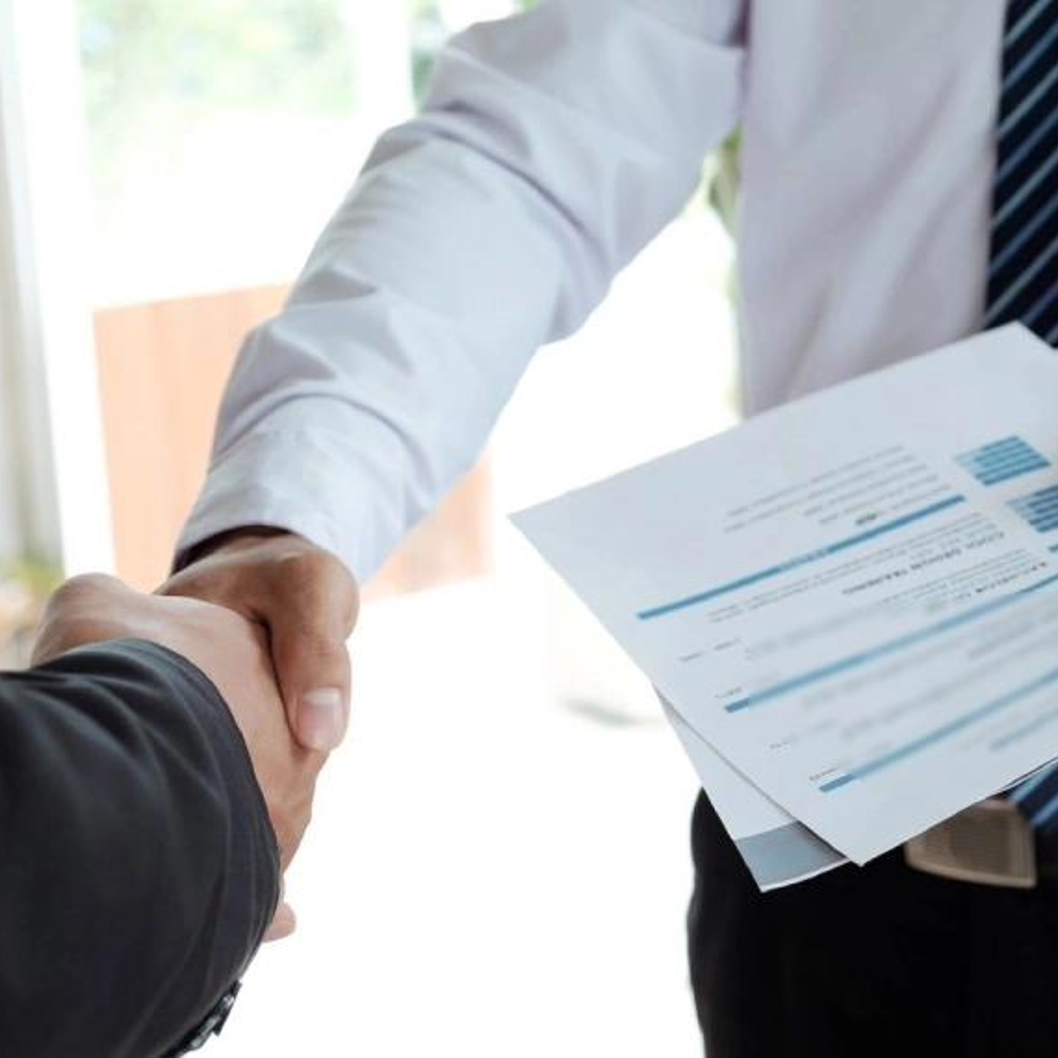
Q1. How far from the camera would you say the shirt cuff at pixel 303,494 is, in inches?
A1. 47.1 inches

